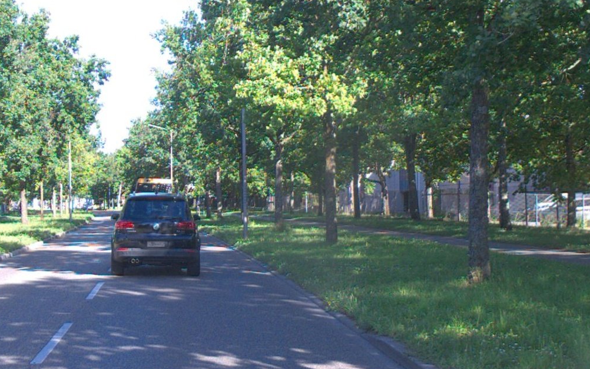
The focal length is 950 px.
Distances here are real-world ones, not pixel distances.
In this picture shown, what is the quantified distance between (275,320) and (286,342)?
196cm

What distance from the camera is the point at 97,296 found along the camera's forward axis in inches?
604

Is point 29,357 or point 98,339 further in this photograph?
point 98,339

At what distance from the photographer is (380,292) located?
14124mm

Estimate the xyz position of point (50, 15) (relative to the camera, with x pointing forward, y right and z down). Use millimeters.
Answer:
(59248, -15452, -10236)

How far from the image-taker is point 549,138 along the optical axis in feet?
132

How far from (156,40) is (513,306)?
30378 mm

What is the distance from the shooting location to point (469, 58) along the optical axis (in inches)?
569

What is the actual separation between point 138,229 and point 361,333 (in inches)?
312

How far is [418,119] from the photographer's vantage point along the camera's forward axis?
4220cm

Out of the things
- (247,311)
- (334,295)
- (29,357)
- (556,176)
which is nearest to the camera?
(29,357)

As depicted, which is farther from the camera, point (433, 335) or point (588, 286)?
point (588, 286)

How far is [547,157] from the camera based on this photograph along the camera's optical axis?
42.3 metres

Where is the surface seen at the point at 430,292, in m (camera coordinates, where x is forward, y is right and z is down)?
(13.74, 1.92, 1.47)

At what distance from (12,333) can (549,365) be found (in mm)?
6206

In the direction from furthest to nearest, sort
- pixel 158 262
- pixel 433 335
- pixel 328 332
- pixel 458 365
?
1. pixel 158 262
2. pixel 328 332
3. pixel 433 335
4. pixel 458 365

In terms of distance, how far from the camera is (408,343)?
31.7 ft

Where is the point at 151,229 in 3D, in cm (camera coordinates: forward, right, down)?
(1830, -278, 83)

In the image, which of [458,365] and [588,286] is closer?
[458,365]

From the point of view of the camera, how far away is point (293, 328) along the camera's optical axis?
11674mm

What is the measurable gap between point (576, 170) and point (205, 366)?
33604mm

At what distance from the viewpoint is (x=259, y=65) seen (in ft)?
79.9

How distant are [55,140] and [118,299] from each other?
1757 inches
